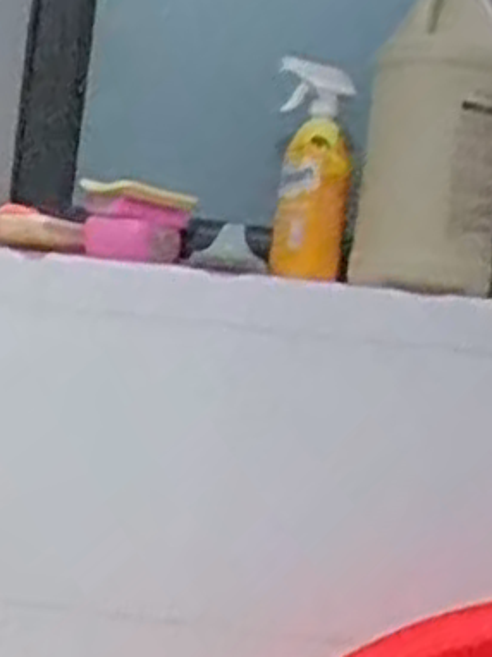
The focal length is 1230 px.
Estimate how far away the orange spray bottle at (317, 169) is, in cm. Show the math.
Opposite edges: (320, 63), (307, 280)
True span ≈ 21.7 cm
Span in pixels = √((320 - 307)² + (280 - 63)²) = 217 px
Distance = focal length · true span / span in pixels = 1230 · 21.7 / 217 = 123.0 cm
